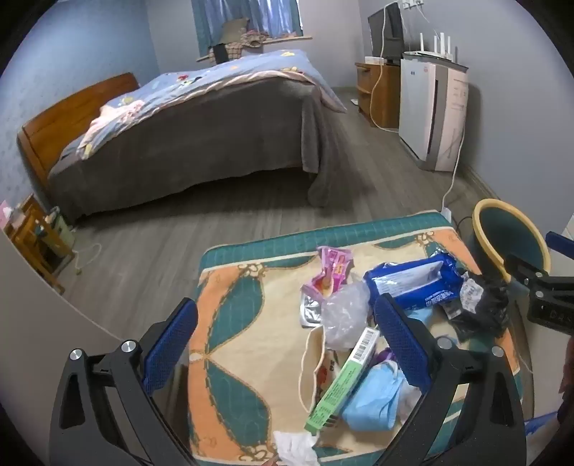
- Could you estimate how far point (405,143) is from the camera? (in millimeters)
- approx. 1125 mm
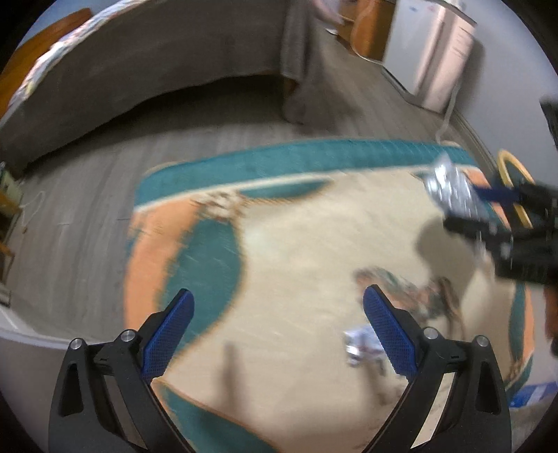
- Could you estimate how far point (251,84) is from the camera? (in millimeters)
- approx. 744 mm
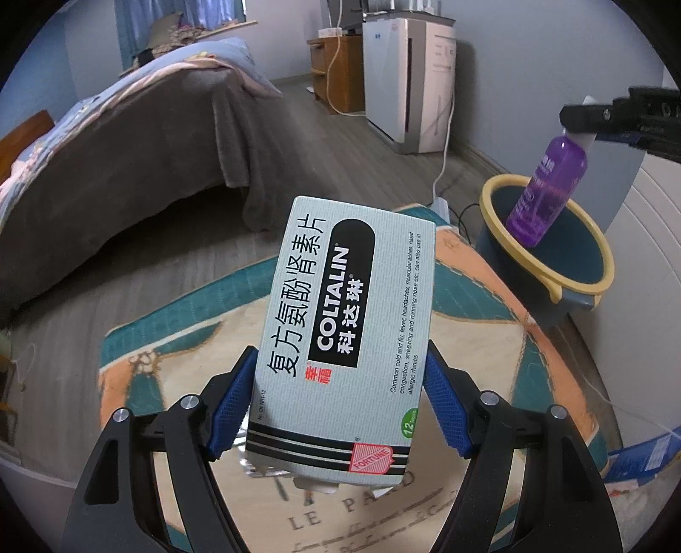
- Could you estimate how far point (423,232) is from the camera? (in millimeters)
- approx. 120 mm
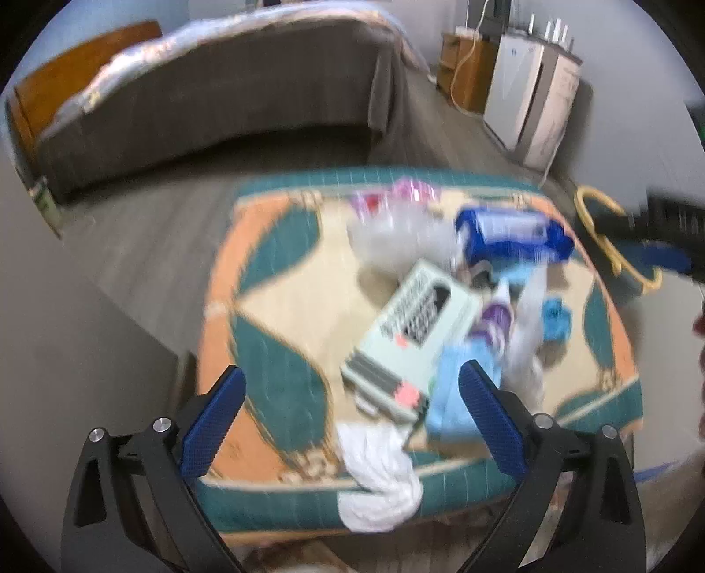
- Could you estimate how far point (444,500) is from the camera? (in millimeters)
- approx. 159 mm
